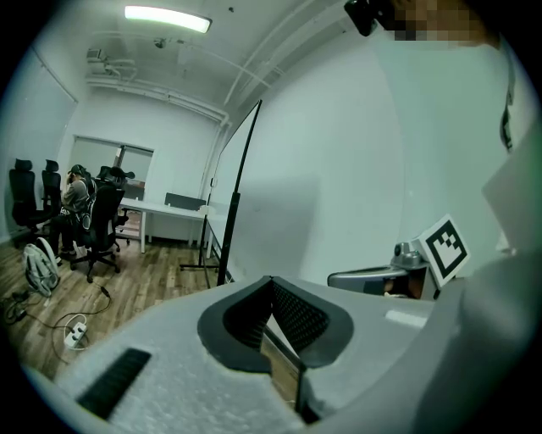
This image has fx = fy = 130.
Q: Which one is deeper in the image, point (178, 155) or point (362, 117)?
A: Point (178, 155).
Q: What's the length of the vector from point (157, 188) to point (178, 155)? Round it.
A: 80 cm.
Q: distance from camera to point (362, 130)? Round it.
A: 60 cm.
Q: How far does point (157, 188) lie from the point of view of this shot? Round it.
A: 203 cm.
